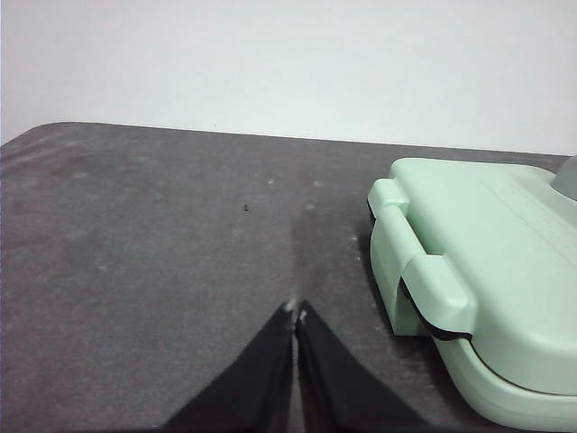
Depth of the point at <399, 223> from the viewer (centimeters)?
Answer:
The point at <399, 223> sits about 31.4 cm away.
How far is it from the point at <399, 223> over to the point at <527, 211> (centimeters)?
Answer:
I'd say 9.8 cm.
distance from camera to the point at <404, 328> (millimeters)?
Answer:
302 mm.
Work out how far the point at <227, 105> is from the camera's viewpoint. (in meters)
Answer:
I'd say 0.689 m.
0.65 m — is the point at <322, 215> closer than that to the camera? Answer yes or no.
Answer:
yes
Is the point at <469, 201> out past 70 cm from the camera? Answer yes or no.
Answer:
no
